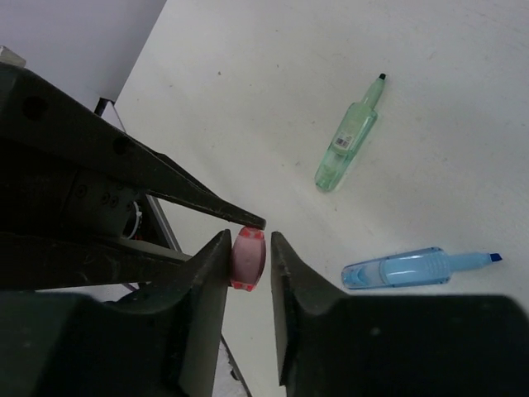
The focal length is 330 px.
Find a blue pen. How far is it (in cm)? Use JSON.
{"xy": [428, 266], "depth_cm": 23.6}
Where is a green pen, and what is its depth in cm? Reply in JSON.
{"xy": [360, 116], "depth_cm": 28.7}
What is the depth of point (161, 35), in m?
0.570
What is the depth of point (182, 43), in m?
0.522
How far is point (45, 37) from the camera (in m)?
0.561
